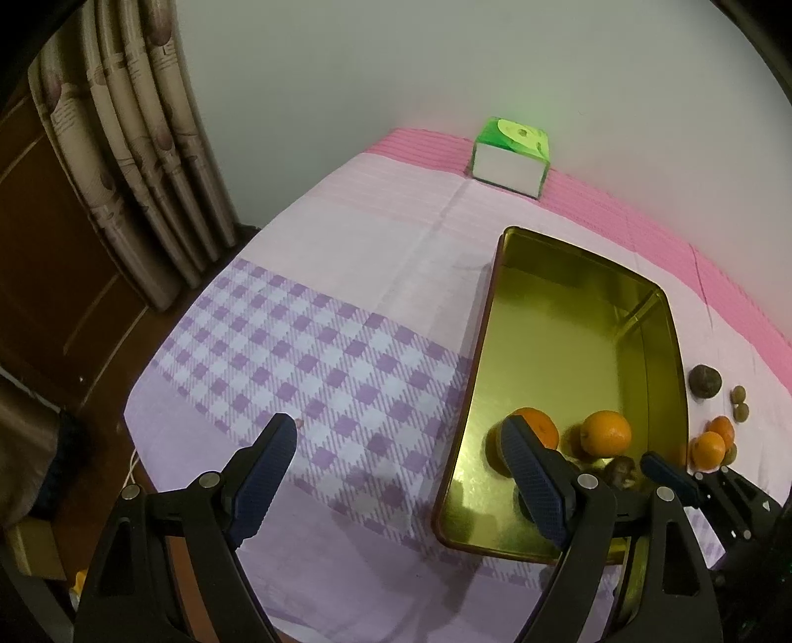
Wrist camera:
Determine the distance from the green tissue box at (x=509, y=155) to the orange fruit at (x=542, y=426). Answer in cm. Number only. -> 31.6
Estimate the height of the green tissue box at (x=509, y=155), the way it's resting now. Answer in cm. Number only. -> 6.3
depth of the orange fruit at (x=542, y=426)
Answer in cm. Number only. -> 16.0
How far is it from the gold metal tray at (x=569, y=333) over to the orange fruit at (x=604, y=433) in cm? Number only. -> 9.9
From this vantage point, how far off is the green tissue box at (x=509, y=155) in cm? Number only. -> 30.8
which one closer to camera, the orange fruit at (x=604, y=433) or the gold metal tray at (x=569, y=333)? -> orange fruit
